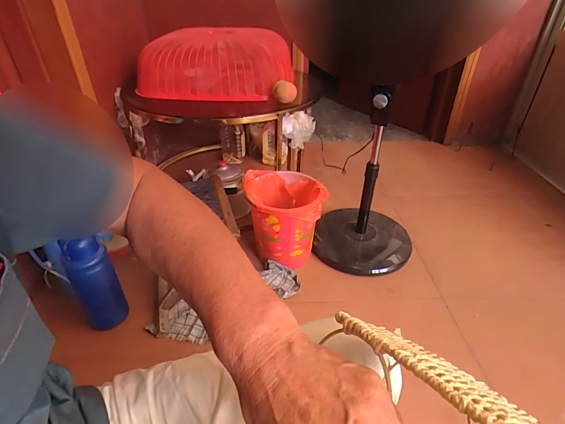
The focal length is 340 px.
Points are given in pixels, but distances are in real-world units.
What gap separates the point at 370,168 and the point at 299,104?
326mm

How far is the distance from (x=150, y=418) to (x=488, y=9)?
651 mm

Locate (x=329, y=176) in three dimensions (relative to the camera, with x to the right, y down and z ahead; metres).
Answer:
(0.230, -0.176, 1.678)

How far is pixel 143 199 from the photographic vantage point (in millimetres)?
341

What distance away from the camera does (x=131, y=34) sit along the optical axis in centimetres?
136.5

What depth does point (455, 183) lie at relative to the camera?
1.61m

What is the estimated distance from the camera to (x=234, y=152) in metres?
1.72

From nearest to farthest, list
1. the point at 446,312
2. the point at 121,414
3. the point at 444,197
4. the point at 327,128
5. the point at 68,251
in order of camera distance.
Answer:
the point at 121,414 < the point at 68,251 < the point at 446,312 < the point at 444,197 < the point at 327,128

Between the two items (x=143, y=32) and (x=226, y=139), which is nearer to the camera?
(x=143, y=32)

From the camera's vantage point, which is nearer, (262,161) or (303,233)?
(303,233)

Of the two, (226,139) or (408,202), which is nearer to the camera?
(408,202)

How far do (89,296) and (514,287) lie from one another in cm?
125.5

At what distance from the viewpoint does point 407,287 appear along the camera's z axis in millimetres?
1089

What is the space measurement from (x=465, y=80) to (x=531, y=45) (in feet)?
1.15

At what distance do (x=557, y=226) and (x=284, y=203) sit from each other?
1.09 meters

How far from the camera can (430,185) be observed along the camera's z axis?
1.61 metres

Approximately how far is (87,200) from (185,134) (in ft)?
3.48

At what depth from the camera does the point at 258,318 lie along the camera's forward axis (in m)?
0.25

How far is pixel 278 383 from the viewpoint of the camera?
0.727 ft

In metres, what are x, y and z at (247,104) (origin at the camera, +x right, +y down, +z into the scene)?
(-0.117, -0.361, 1.147)

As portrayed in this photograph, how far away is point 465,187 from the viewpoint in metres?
1.59

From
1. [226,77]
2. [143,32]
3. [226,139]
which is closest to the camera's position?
[226,77]

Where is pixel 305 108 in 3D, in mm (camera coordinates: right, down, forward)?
(80, -358, 1183)
